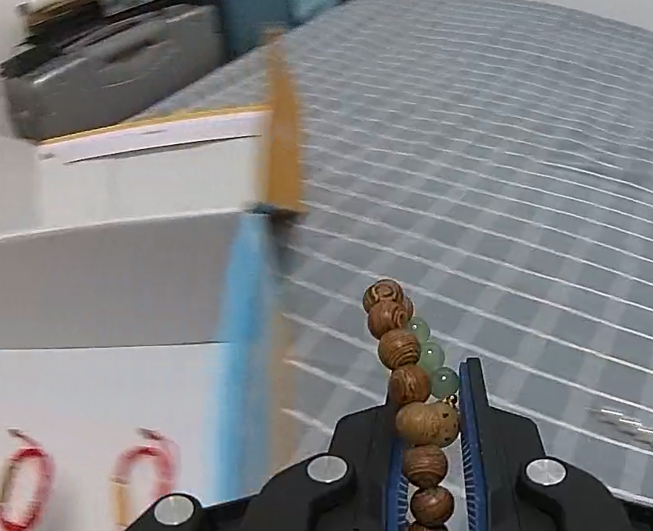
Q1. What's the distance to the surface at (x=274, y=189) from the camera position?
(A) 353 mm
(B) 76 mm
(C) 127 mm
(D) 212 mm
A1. A

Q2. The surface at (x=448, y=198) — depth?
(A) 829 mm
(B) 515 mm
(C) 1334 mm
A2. B

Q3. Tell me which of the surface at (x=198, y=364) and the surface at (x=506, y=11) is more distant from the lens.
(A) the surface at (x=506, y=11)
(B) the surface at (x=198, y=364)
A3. A

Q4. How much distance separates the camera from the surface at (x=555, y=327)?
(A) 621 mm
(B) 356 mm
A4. B

